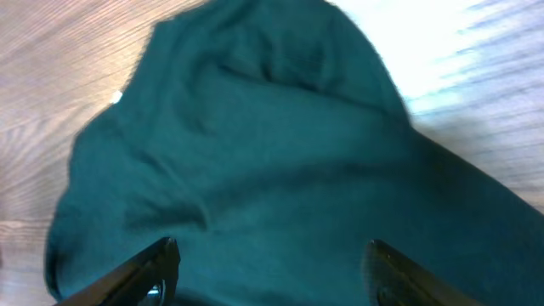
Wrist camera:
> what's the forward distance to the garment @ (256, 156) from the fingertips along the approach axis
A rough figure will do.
About 12 centimetres.
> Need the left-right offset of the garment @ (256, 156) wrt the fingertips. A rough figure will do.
1 centimetre to the left.
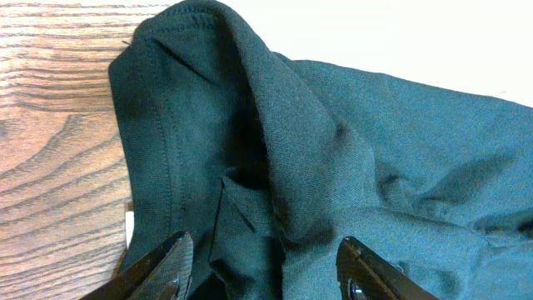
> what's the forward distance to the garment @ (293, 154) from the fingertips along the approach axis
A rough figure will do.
About 4 centimetres.
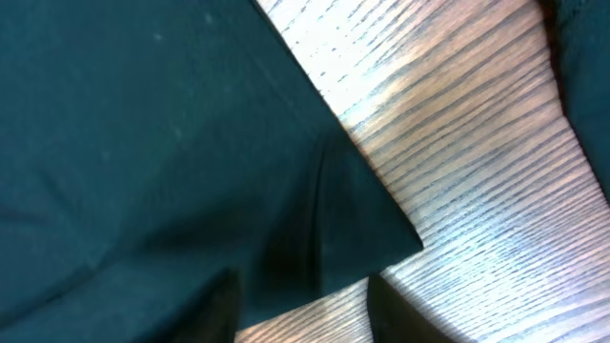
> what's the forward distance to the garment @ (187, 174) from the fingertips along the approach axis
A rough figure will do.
About 11 centimetres.
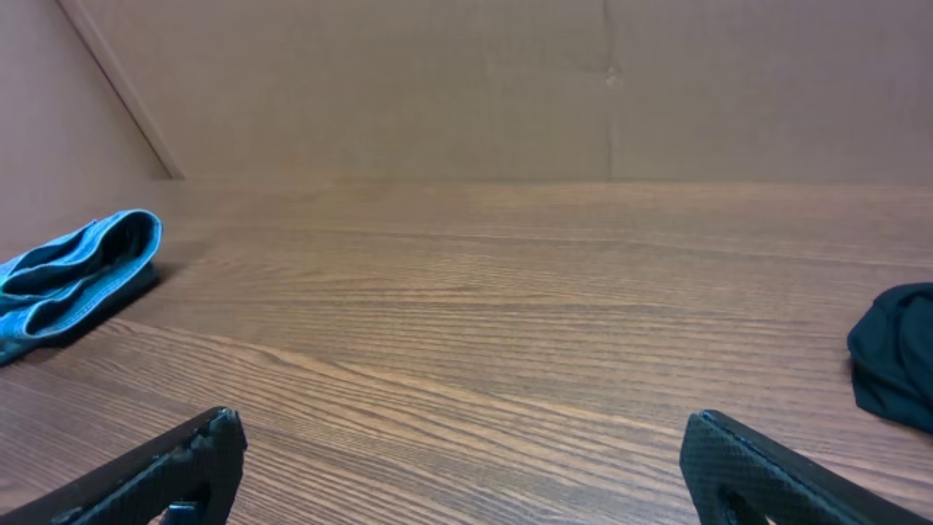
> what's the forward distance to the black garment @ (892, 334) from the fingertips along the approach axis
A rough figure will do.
About 17 centimetres.
